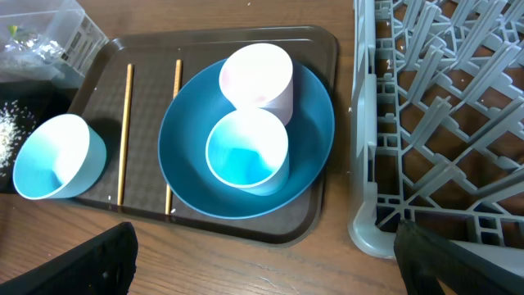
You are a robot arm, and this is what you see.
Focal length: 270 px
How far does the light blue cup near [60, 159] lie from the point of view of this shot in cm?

39.4

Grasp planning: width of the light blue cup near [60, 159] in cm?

11.5

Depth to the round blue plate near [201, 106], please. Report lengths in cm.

34.6

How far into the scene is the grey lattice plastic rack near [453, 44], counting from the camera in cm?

30.2

